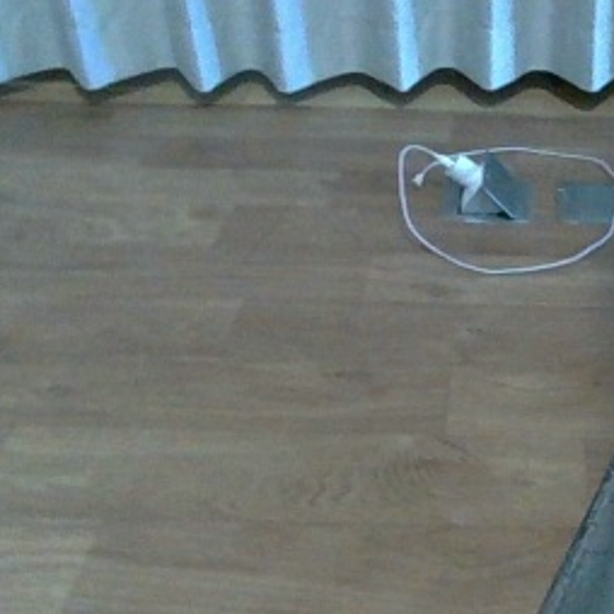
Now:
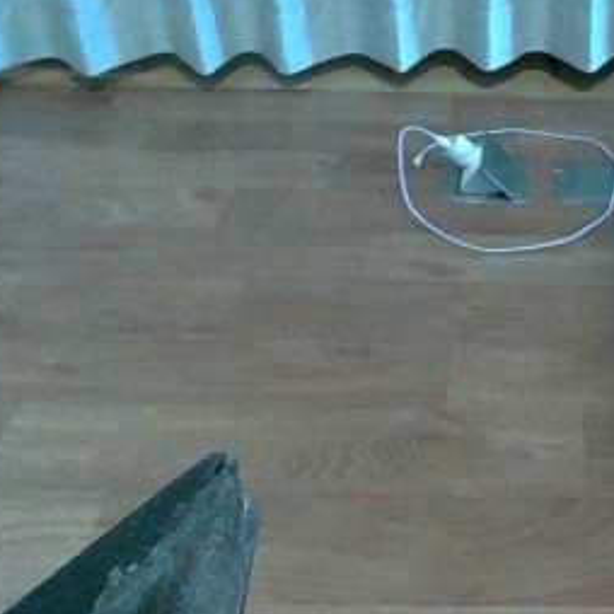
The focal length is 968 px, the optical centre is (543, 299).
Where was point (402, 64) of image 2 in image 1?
[403, 82]
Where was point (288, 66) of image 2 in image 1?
[288, 84]
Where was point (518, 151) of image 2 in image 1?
[520, 170]
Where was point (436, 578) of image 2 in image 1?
[434, 610]
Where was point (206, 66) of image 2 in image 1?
[205, 83]
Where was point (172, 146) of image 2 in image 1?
[172, 164]
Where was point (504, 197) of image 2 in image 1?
[505, 216]
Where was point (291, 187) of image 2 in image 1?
[291, 206]
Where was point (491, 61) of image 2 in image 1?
[493, 80]
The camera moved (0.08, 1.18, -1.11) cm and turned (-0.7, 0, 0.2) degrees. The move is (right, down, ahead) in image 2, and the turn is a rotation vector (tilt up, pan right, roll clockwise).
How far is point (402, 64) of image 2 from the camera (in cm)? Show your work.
Match in image 1: (403, 82)
Lens distortion: small
With the camera's turn undone = (403, 82) rotated by (0.7, 0, -0.2) degrees = (402, 70)
Parallax in y = 70 - 64 = 6 px, too small to triangulate
Depth ≈ 156.9 cm
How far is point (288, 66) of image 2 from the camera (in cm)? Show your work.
Match in image 1: (288, 84)
Lens distortion: small
With the camera's turn undone = (288, 84) rotated by (0.7, 0, -0.2) degrees = (287, 72)
Parallax in y = 72 - 66 = 6 px, too small to triangulate
Depth ≈ 157.6 cm
